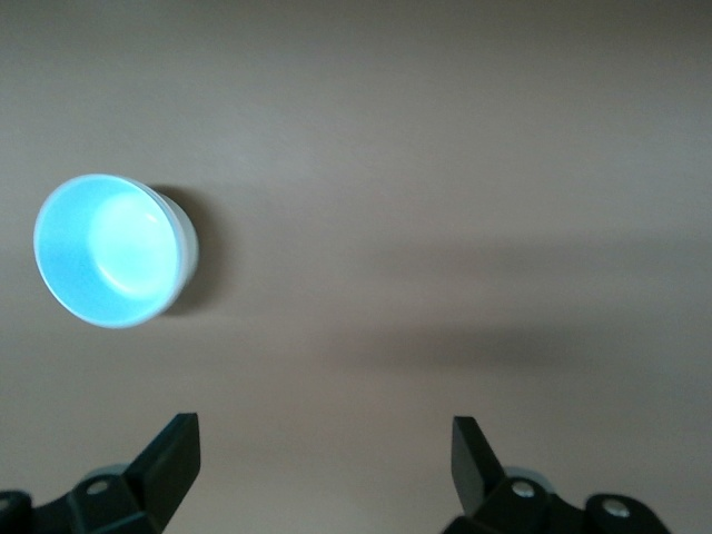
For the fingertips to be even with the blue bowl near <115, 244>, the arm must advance 0.217 meters.
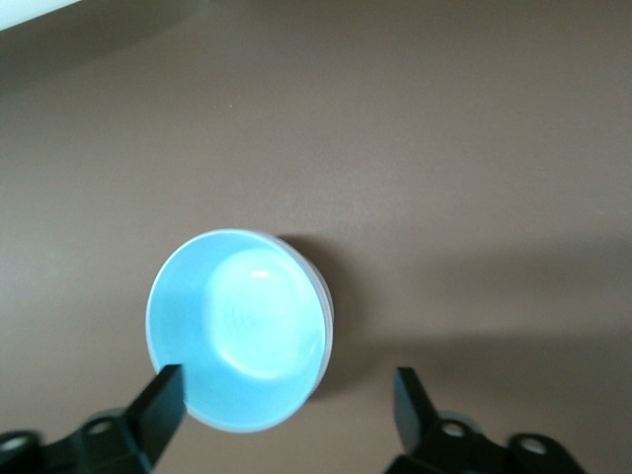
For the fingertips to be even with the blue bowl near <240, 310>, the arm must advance 0.104 meters.
